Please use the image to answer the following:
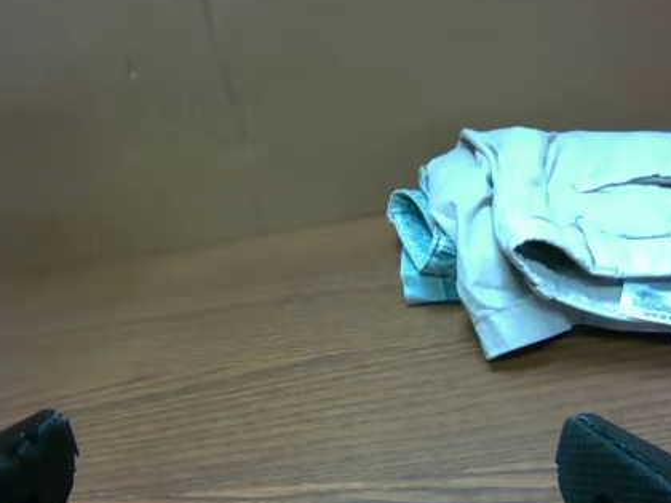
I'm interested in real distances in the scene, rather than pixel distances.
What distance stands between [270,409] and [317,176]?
313mm

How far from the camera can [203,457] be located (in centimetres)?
34.1

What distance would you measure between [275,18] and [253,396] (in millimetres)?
370

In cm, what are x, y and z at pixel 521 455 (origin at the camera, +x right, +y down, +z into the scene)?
(10.7, 11.8, 30.1)

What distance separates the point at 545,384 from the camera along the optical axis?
1.137ft

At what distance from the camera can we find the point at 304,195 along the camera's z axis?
24.50 inches

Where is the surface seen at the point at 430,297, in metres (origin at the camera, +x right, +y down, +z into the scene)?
(0.081, 0.040, 0.448)

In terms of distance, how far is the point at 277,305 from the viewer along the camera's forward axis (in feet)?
1.629

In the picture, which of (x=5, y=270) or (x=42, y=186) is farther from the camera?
(x=5, y=270)

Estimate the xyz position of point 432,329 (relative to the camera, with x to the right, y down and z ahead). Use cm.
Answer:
(7.7, 6.3, 42.0)

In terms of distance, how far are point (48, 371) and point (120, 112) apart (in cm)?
28.7

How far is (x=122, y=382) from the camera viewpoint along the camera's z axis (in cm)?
43.1

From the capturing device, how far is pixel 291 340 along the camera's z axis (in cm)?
44.2

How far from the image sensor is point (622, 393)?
328 mm

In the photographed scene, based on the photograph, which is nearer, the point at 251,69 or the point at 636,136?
the point at 636,136

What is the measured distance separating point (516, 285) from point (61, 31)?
1.664ft

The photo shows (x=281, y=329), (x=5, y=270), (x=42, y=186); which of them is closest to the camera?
(x=281, y=329)

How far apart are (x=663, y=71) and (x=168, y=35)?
1.700 feet

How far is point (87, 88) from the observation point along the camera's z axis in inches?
21.85

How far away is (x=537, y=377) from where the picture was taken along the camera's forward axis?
13.87 inches

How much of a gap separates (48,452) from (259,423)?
0.290 meters

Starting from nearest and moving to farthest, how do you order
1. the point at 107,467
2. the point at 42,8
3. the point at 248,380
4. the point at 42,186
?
the point at 107,467 → the point at 248,380 → the point at 42,8 → the point at 42,186

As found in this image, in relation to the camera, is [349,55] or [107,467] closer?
[107,467]
